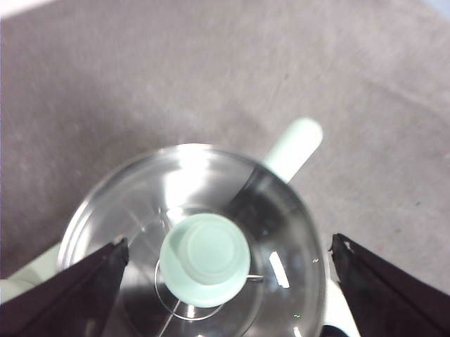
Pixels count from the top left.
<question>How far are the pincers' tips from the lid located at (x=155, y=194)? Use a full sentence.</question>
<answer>From the end effector fingertips to the lid located at (x=155, y=194) it is 11 cm.</answer>
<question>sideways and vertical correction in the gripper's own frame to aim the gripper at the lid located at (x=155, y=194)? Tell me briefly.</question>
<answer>It's 5 cm to the left and 2 cm down.</answer>
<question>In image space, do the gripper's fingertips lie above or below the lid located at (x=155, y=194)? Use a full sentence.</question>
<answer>The gripper's fingertips appear below the lid located at (x=155, y=194) in the image.</answer>
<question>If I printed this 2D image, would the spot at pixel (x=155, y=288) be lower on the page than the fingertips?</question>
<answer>Yes.</answer>
